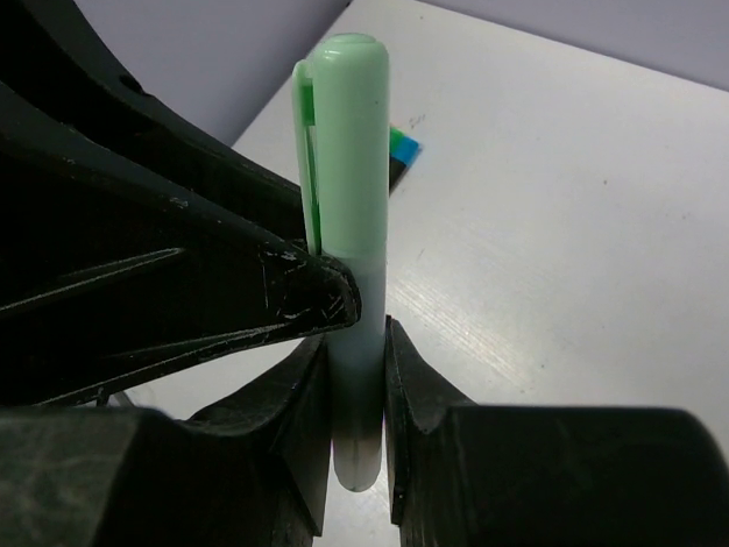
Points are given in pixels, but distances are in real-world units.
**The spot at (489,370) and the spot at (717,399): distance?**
0.19 metres.

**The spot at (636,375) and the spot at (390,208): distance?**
0.32 metres.

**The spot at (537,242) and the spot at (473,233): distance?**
0.07 metres.

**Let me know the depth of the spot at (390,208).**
0.57 metres.

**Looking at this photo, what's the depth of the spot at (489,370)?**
0.46 metres.

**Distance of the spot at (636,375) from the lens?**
0.41 metres.

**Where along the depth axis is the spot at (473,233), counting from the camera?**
0.51 metres.

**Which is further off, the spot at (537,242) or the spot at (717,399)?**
The spot at (537,242).

